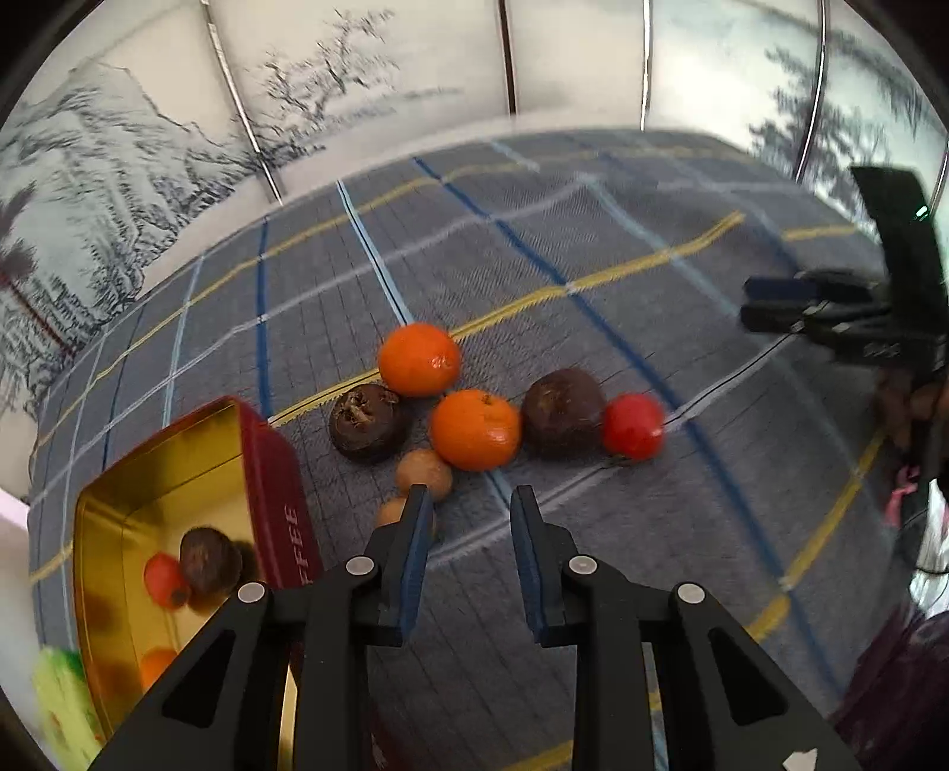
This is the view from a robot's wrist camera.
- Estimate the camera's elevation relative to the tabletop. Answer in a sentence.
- The camera is at 16 centimetres.
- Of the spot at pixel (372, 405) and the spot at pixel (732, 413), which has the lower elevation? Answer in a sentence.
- The spot at pixel (732, 413) is lower.
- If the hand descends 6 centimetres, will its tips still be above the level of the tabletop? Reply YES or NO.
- NO
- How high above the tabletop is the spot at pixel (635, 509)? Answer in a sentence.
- It's 0 centimetres up.
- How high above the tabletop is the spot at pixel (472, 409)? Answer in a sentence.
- It's 3 centimetres up.
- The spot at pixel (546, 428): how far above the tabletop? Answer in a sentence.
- Its height is 2 centimetres.
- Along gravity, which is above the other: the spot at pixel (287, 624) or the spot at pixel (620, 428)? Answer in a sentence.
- The spot at pixel (287, 624) is higher.
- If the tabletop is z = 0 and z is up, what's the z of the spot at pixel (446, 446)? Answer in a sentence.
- Its height is 3 centimetres.
